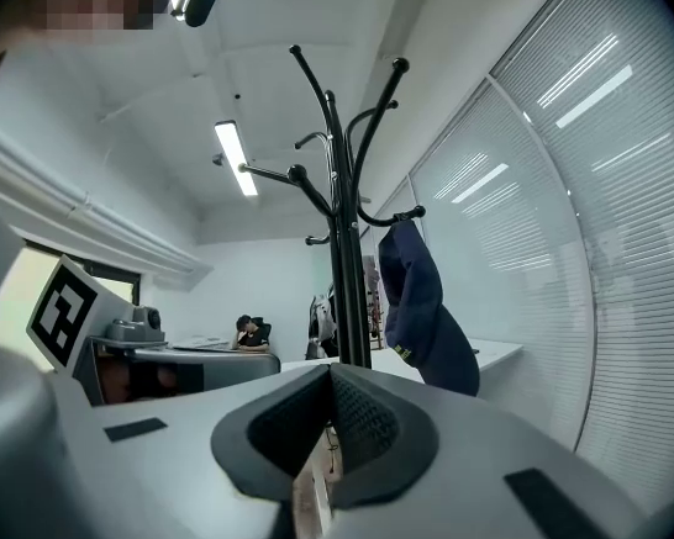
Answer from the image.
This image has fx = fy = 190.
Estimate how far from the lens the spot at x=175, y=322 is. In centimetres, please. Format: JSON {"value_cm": 240}
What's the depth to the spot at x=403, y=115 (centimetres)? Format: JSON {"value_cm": 147}
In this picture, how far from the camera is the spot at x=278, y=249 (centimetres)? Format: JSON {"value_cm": 313}
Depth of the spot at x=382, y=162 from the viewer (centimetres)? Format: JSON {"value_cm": 201}
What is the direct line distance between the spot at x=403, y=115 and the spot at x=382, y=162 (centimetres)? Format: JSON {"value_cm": 60}
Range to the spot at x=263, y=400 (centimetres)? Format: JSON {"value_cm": 6}
